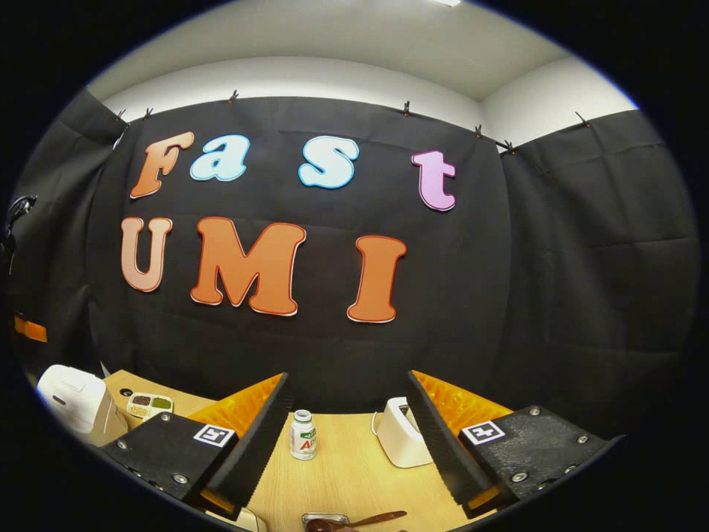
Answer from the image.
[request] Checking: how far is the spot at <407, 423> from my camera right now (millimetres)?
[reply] 411 mm
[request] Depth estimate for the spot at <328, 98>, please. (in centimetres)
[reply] 73.1 cm
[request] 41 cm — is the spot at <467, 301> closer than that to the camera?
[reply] no
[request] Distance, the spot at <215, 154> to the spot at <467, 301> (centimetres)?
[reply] 109.9 cm
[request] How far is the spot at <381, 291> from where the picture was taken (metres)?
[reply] 0.735 m
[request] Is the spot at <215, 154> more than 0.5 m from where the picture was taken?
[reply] yes
